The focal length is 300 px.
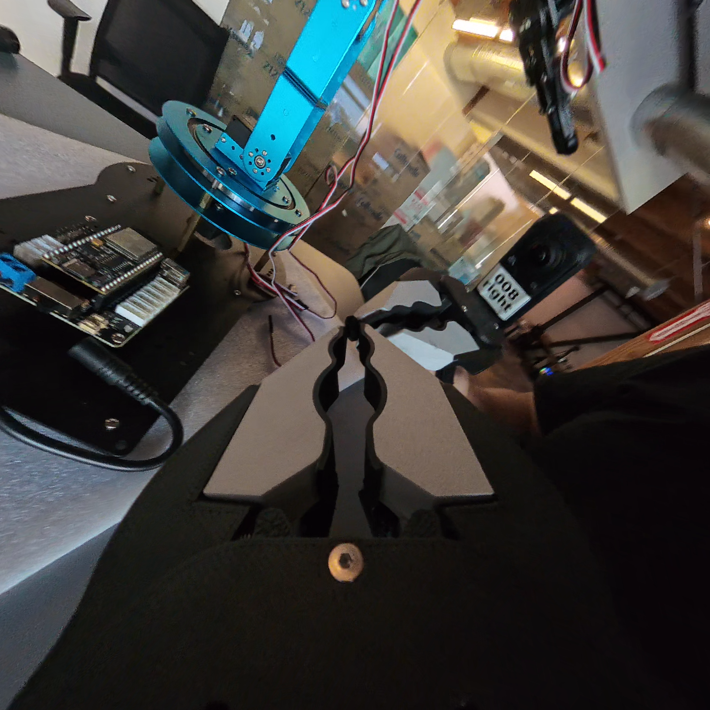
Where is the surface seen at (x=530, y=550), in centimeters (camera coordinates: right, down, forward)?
(3.2, 3.6, 5.5)

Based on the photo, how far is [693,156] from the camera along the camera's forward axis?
204.5 centimetres

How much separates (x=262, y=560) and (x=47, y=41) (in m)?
2.629

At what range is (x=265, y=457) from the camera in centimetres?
7.3

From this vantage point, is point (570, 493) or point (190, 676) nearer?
point (190, 676)

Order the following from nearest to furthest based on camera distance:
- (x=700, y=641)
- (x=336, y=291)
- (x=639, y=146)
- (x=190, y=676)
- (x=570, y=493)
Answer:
(x=190, y=676) < (x=700, y=641) < (x=570, y=493) < (x=336, y=291) < (x=639, y=146)

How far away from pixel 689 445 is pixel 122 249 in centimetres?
40.8

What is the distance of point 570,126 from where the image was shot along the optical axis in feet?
0.674

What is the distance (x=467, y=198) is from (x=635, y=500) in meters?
3.015

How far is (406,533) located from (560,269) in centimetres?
22.1

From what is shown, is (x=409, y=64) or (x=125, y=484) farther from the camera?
(x=409, y=64)

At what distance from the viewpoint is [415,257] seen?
1.659 metres

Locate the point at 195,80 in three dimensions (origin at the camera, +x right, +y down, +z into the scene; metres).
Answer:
(-0.872, -1.495, 1.625)

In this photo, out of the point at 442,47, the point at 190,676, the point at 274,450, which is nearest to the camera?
the point at 190,676

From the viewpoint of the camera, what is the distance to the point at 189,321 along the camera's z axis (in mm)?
200

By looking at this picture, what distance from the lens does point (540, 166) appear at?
3.609 m

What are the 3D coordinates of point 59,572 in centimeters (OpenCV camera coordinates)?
(-10.8, 7.9, 10.9)

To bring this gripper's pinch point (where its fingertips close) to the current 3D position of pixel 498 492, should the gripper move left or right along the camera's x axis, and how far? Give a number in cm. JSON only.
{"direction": "right", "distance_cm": 3.2}

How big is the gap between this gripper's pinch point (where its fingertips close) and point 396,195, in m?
2.780

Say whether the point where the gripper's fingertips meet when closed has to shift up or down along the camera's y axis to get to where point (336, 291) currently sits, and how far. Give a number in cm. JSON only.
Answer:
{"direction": "up", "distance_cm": 7.4}

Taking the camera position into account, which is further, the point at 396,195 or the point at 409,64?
the point at 396,195

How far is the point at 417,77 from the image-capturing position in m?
1.992

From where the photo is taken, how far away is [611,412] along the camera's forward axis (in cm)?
29.9

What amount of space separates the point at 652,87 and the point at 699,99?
0.348 metres

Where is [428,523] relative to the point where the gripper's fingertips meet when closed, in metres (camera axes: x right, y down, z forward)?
(0.015, 0.047, -0.094)

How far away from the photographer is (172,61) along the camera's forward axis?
1.544m

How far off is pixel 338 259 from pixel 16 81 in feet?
9.072
